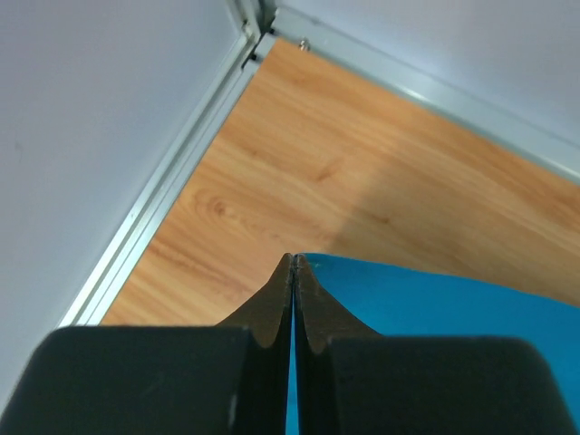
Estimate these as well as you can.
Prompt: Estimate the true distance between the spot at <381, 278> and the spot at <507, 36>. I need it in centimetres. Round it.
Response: about 18 cm

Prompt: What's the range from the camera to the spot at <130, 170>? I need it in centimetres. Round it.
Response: about 30 cm

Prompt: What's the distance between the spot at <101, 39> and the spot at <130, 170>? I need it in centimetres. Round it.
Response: about 11 cm

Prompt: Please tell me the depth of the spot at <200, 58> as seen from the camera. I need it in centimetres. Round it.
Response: about 31 cm

